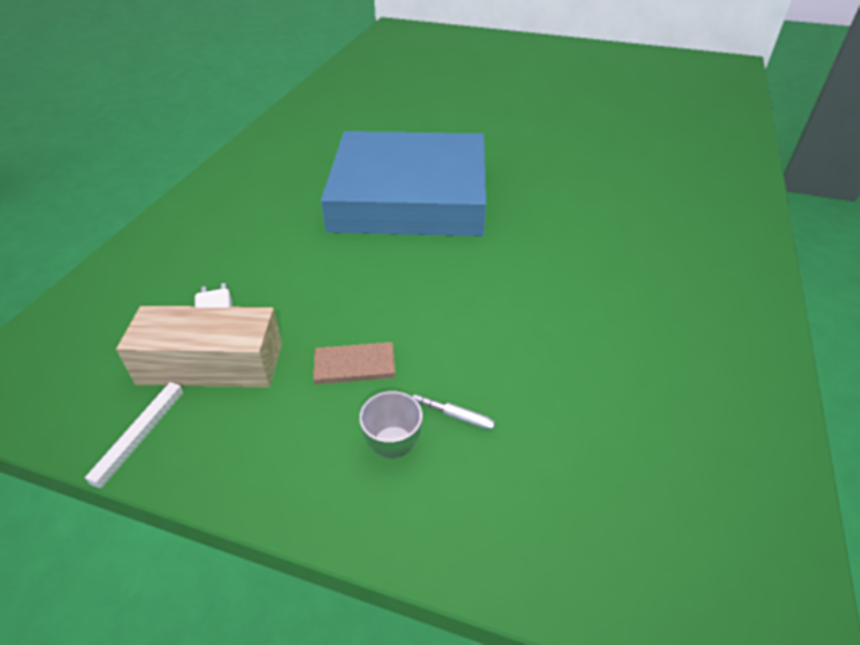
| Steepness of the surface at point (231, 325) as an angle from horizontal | 0° |
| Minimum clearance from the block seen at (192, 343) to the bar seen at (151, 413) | 4 mm |
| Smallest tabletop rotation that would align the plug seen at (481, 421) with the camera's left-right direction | 24° |
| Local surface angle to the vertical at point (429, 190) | 90° |
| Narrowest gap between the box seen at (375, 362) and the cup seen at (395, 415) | 47 mm |
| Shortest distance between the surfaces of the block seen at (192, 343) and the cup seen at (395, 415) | 102 mm |
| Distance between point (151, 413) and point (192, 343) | 65 mm |
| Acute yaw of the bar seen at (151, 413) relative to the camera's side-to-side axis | 70° |
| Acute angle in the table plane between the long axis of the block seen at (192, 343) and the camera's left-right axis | 2° |
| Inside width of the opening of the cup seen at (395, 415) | 44 mm |
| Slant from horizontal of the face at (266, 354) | 90° |
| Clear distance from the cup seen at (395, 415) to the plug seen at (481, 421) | 22 mm |
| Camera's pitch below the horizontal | 44° |
